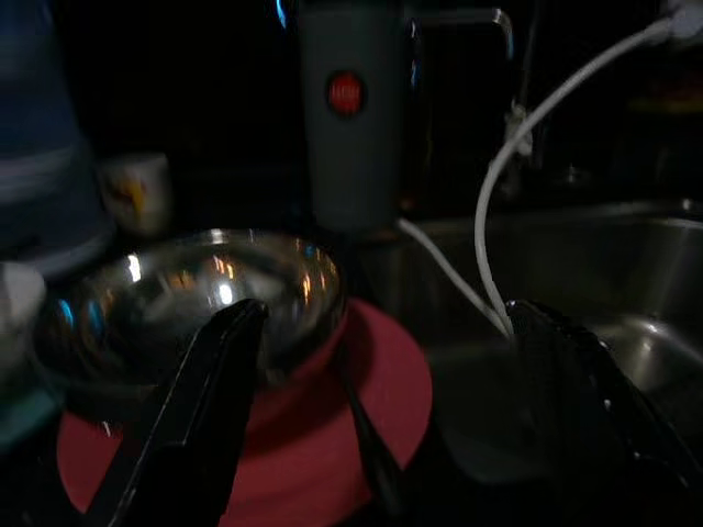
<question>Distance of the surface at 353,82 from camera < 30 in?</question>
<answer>Yes</answer>
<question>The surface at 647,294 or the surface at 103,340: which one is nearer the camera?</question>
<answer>surface at 103,340</answer>
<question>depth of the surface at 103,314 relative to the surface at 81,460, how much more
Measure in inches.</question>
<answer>1.6</answer>
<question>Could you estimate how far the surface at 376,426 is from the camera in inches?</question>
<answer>9.6</answer>
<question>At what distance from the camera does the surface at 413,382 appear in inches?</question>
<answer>10.7</answer>
